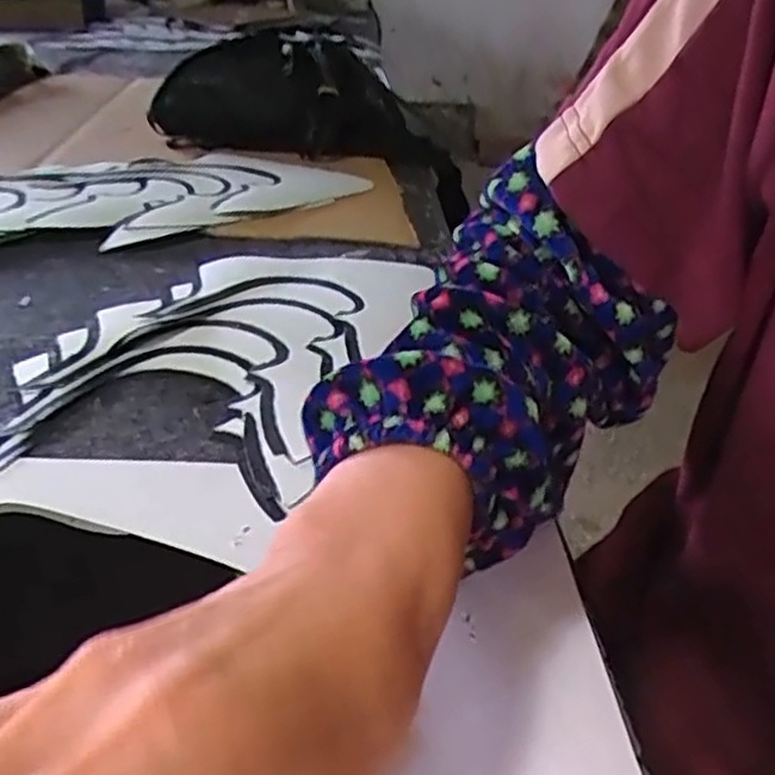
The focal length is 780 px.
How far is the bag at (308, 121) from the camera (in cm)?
82.4
